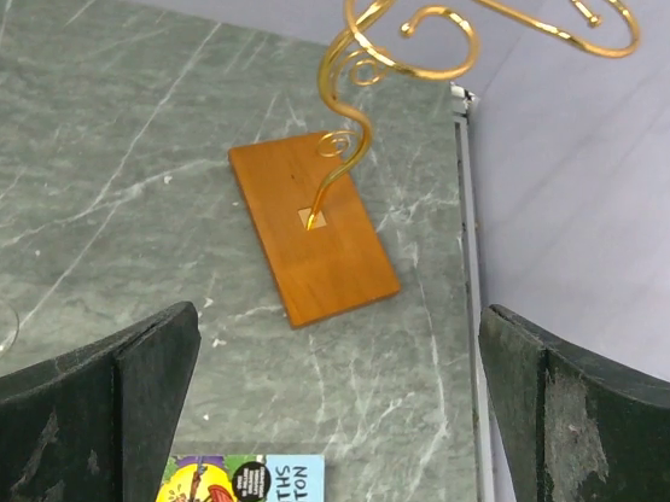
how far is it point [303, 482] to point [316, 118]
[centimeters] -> 41 cm
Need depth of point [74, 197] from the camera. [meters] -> 0.49 m
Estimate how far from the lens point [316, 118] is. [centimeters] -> 59 cm
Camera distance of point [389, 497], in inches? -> 17 in
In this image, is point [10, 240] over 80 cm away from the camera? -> no
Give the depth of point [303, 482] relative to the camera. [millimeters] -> 396 mm
